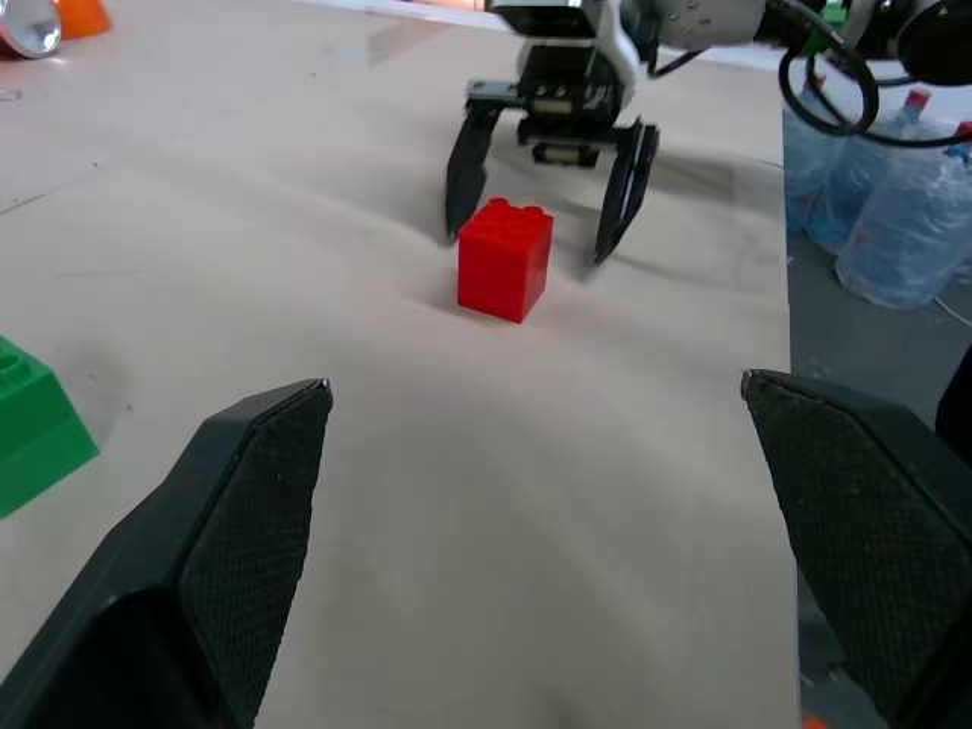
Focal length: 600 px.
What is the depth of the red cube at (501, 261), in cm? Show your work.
Real span ≈ 4.5 cm
Opposite edges: (493, 314), (510, 204)
Apparent span = √((510 − 493)² + (314 − 204)²) = 111 px
Depth = focal length × real span ÷ apparent span = 600 × 4.5 ÷ 111 = 24.3 cm
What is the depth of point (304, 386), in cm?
9.4
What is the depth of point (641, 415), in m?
0.217
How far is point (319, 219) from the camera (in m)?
0.311
